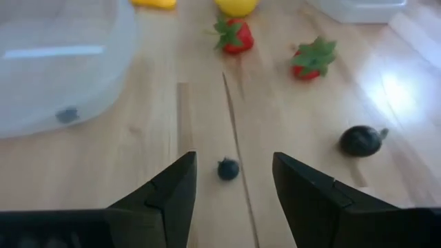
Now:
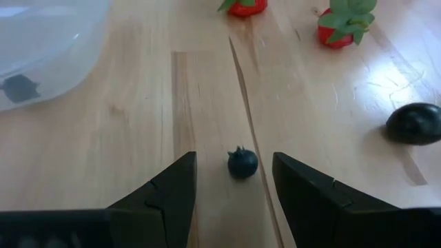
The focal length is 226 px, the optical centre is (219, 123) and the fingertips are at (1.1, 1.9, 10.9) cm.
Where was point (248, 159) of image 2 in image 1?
[232, 167]
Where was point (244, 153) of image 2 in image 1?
[228, 162]
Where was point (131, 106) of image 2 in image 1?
[146, 127]
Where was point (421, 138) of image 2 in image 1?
[363, 151]
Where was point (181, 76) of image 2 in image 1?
[184, 103]
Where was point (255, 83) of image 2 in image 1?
[241, 109]
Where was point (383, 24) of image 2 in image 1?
[348, 59]
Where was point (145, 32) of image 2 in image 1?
[156, 66]
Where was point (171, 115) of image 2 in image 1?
[176, 133]
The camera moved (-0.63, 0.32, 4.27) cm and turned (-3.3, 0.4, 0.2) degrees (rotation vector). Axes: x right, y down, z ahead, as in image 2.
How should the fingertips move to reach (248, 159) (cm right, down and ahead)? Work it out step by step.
Same point in image 1: (232, 167)
Lens distortion: small
With the camera's turn undone = (232, 167) rotated by (3.3, -0.4, -0.2) degrees = (230, 154)
Disparity in x = 230 - 248 = -18 px
Pixels from centre = 230 - 219 = 11 px
Depth = (focal length · move right - pixels from centre · move ahead) / disparity = (226 · (-0.63) - 11 · 4.27) / (-18) = (-142.38 - 46.97) / (-18) = -189.35 / (-18) = 10.5 cm
Right of the camera = (x - centre x) · depth / focal length = (248 - 219) · 10.5 / 226 = 1.3 cm
Down from the camera = (y - centre y) · depth / focal length = (159 - 123) · 10.5 / 226 = 1.7 cm
Offset = (right, down, depth) - fingertips = (1.3, 1.7, 10.5) - (1.1, 1.9, 10.9) = (0.2, -0.2, -0.4) cm
If I closed now, would that point be between the fingertips? yes
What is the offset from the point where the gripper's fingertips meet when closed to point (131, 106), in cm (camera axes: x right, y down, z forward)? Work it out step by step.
Same point in image 1: (146, 127)
Lens distortion: small
With the camera's turn undone = (146, 127) rotated by (3.3, -0.4, -0.2) degrees = (144, 114)
Disparity in x = 144 - 131 = 13 px
Pixels from centre = 144 - 219 = -75 px
Depth = (focal length · move right - pixels from centre · move ahead) / disparity = (226 · (-0.63) - (-75) · 4.27) / 13 = (-142.38 - (-320.25)) / 13 = 177.87 / 13 = 13.7 cm
Right of the camera = (x - centre x) · depth / focal length = (131 - 219) · 13.7 / 226 = -5.3 cm
Down from the camera = (y - centre y) · depth / focal length = (106 - 123) · 13.7 / 226 = -1.0 cm
Offset = (right, down, depth) - fingertips = (-5.3, -1.0, 13.7) - (1.1, 1.9, 10.9) = (-6.4, -2.9, 2.8) cm
If I closed now, would that point be between the fingertips? no
